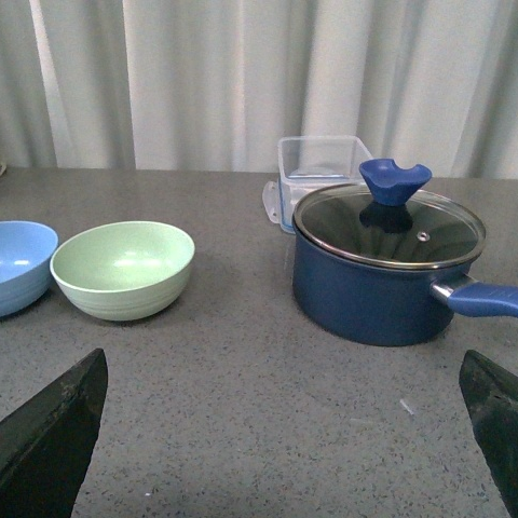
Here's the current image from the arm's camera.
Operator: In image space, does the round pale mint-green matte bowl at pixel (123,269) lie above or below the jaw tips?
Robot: The round pale mint-green matte bowl at pixel (123,269) appears above the jaw tips in the picture.
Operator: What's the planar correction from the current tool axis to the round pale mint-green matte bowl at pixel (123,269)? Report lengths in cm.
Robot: The sideways and vertical offset from the gripper's axis to the round pale mint-green matte bowl at pixel (123,269) is 13.5 centimetres left and 16.8 centimetres down.
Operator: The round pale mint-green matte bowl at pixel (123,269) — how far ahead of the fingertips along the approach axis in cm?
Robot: The round pale mint-green matte bowl at pixel (123,269): 32.3 centimetres.
